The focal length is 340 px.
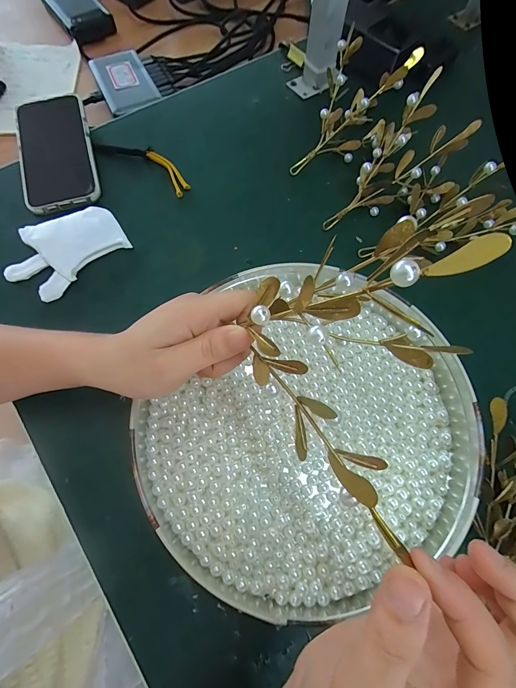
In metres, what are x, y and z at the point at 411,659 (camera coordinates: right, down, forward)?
(0.056, 0.116, 0.123)

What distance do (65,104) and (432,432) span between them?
0.55 metres

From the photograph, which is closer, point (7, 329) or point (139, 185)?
point (7, 329)

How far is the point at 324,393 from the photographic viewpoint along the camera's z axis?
30.7 cm

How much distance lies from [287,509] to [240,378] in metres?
0.12

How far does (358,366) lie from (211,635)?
24.4 cm

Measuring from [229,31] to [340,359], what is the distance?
558mm

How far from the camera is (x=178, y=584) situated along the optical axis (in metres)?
0.26

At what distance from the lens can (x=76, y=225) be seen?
35.8cm

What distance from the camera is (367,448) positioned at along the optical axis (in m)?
0.29

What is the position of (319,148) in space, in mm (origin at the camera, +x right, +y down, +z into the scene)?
(74, -233, 402)

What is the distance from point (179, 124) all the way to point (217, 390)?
33.9 cm

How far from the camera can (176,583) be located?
0.26m

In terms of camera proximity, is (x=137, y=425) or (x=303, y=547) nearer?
(x=303, y=547)

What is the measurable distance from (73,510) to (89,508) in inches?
0.49

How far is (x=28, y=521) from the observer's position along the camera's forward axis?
32.6 centimetres

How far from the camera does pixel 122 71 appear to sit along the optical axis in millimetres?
473

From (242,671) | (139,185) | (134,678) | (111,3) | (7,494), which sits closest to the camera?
(242,671)

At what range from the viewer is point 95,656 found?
0.28m

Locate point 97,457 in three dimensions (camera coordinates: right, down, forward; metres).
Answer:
(-0.140, 0.099, 0.293)

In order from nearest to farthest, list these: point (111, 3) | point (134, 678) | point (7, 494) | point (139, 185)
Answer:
point (134, 678)
point (7, 494)
point (139, 185)
point (111, 3)

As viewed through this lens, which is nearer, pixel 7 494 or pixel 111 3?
pixel 7 494

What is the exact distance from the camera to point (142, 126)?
42.8 cm
